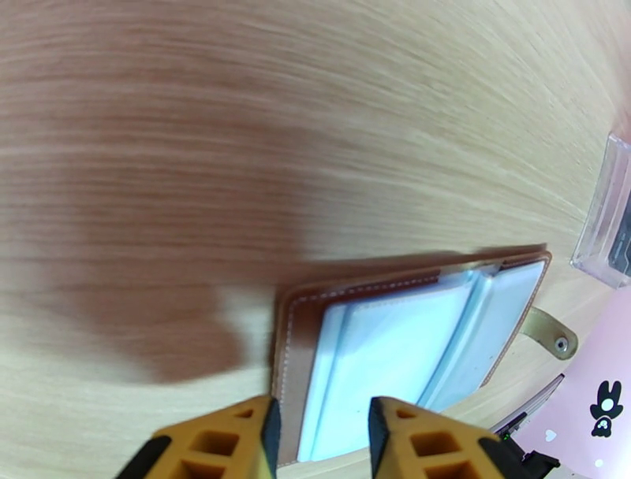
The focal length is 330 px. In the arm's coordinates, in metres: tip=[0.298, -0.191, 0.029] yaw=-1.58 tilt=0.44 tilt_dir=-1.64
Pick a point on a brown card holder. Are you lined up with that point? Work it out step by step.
Brown card holder: pixel (300, 308)
Going straight down, the gripper lands at: (306, 375)
Gap right in the image ≈ 0.000 m
Gap up in the image ≈ 0.027 m
Image right, in the arm's axes = (cos(yaw), sin(yaw)) = (cos(-1.58), sin(-1.58)) = (-0.009, -1.000)
Image up, in the arm's axes = (-sin(yaw), cos(yaw)) = (1.000, -0.009)
Move = gap right * image right + gap up * image up = 0.000 * (-0.009, -1.000) + 0.027 * (1.000, -0.009) = (0.027, 0.000) m
New position = tip + move = (0.298, -0.191) + (0.027, 0.000) = (0.325, -0.191) m
Distance to move = sqrt(0.027^2 + 0.000^2) = 0.027 m
Lined up (within 0.02 m)? 0.027 >= 0.02, so no
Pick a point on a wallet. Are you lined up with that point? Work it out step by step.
Wallet: pixel (421, 335)
Going straight down, the gripper lands at: (306, 375)
Gap right in the image ≈ 0.045 m
Gap up in the image ≈ 0.001 m
Image right, in the arm's axes = (cos(yaw), sin(yaw)) = (cos(-1.58), sin(-1.58)) = (-0.009, -1.000)
Image up, in the arm's axes = (-sin(yaw), cos(yaw)) = (1.000, -0.009)
Move = gap right * image right + gap up * image up = 0.045 * (-0.009, -1.000) + 0.001 * (1.000, -0.009) = (0.001, -0.045) m
New position = tip + move = (0.298, -0.191) + (0.001, -0.045) = (0.299, -0.236) m
Distance to move = sqrt(0.001^2 + (-0.045)^2) = 0.045 m
Lined up (within 0.02 m)? 0.045 >= 0.02, so no
